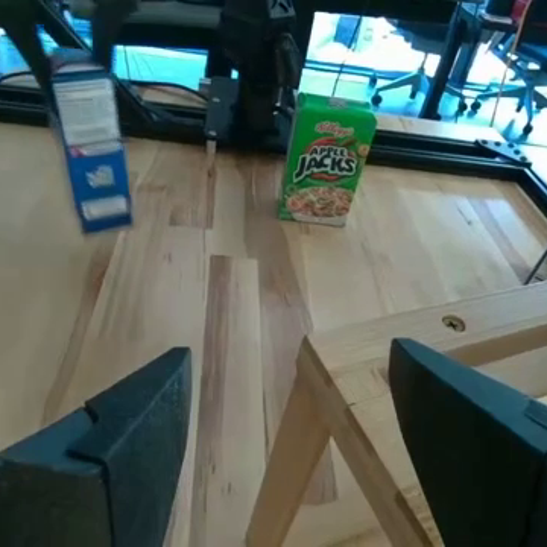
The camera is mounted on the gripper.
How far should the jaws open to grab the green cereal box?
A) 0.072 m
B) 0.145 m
A) 0.072 m

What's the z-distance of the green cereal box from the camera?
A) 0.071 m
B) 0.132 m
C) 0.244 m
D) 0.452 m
D) 0.452 m

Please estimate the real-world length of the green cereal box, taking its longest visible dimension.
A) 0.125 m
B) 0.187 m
A) 0.125 m

